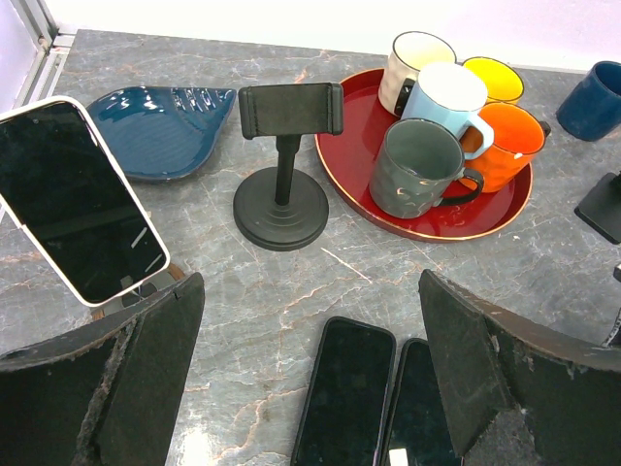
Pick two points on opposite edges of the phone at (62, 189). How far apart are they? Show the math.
Real span: about 14.9 cm
Edges: (15, 110), (124, 292)
Span in the image = sqrt((124 - 15)^2 + (292 - 110)^2) = 212 px
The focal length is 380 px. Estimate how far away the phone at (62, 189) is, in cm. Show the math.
Distance from the camera = focal length * real span / span in the image = 380 * 14.9 / 212 = 26.7 cm
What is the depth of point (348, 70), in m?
0.604
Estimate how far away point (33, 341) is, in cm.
35.0
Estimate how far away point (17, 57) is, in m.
0.548
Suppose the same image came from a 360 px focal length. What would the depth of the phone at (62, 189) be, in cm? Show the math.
Distance from the camera = focal length * real span / span in the image = 360 * 14.9 / 212 = 25.3 cm
